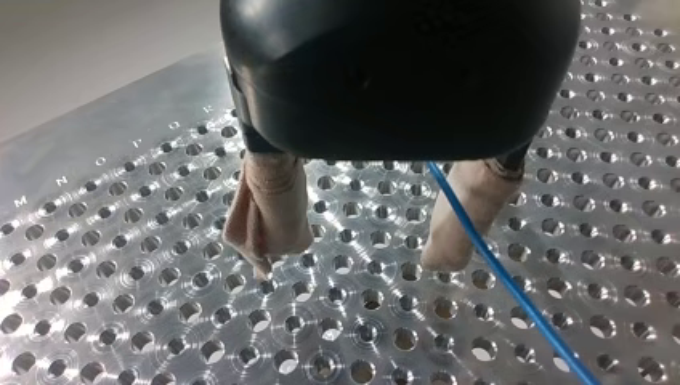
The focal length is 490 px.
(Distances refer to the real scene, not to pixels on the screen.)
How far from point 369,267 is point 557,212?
3.3 inches.
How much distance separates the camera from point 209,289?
7.8 inches.
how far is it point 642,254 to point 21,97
12.9 inches.
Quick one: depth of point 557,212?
8.3 inches.
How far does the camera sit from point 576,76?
10.3 inches.
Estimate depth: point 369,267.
7.9 inches.
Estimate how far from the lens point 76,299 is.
7.9 inches.
